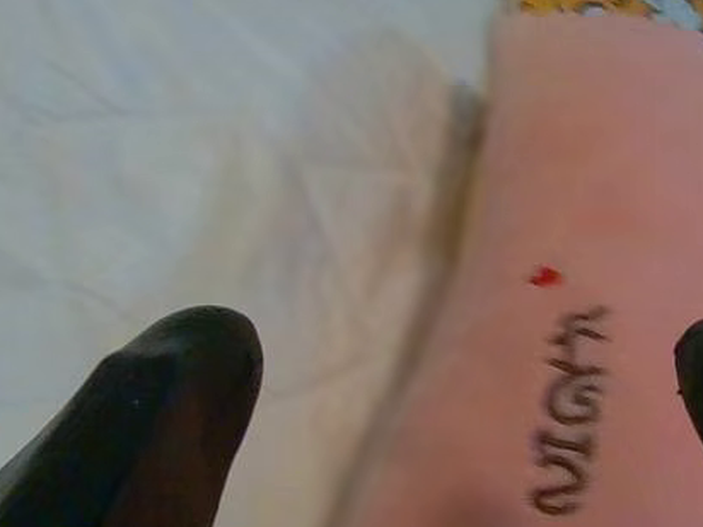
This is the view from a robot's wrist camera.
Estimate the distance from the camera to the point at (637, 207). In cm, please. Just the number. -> 21.9
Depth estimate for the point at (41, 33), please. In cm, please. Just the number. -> 27.4
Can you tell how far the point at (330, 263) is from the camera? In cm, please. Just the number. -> 29.2
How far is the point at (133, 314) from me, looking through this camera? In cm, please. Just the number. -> 23.4
